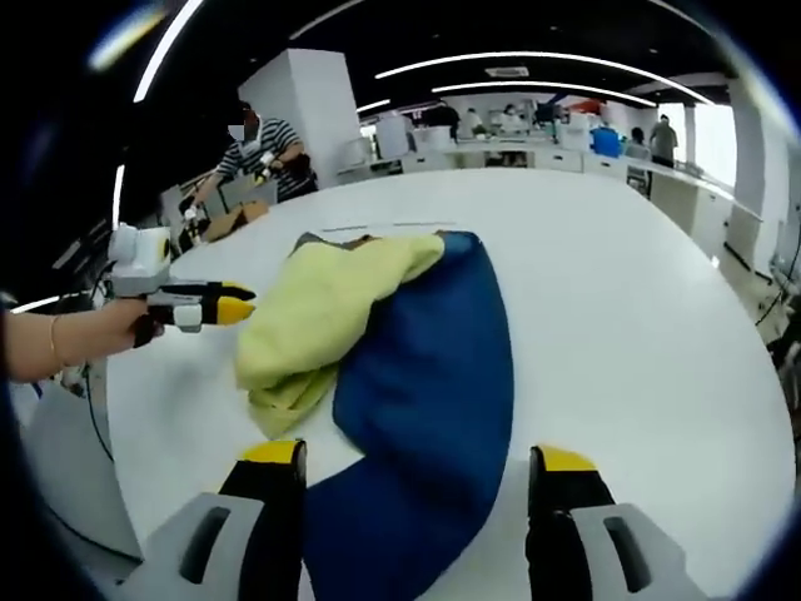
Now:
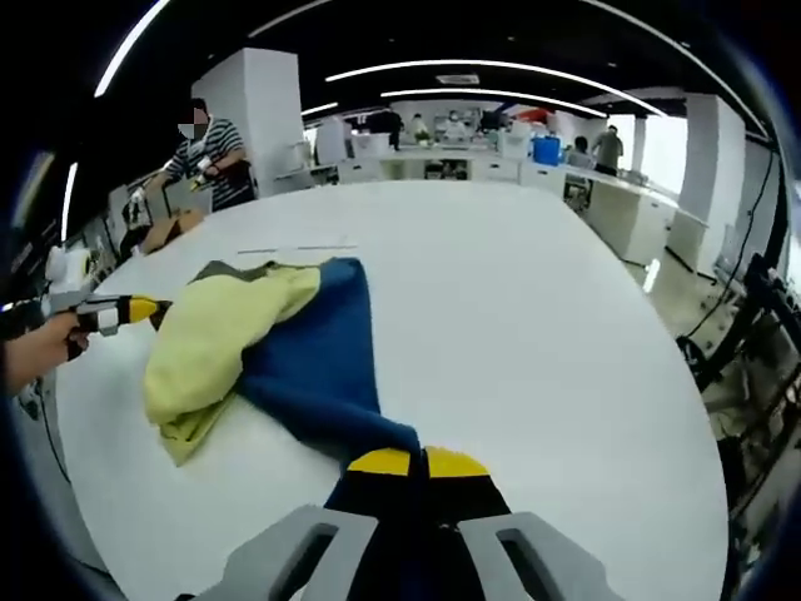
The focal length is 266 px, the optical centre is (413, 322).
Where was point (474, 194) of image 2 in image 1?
[548, 181]
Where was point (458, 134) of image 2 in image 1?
[515, 127]
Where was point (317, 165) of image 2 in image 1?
[379, 159]
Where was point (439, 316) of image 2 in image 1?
[564, 283]
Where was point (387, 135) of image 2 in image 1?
[447, 128]
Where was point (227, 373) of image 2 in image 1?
[350, 330]
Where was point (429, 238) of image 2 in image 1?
[528, 217]
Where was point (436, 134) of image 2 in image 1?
[492, 128]
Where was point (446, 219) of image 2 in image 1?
[537, 201]
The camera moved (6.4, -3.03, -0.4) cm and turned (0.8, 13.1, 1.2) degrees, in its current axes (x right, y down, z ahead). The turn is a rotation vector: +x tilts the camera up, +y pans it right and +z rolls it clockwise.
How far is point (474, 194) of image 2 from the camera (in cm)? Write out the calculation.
Same point in image 1: (548, 181)
Lens distortion: too large to triangulate
Depth by eye ≈ 61.7 cm
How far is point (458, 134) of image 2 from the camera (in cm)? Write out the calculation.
Same point in image 1: (515, 127)
Lens distortion: too large to triangulate
Depth by eye ≈ 413.5 cm
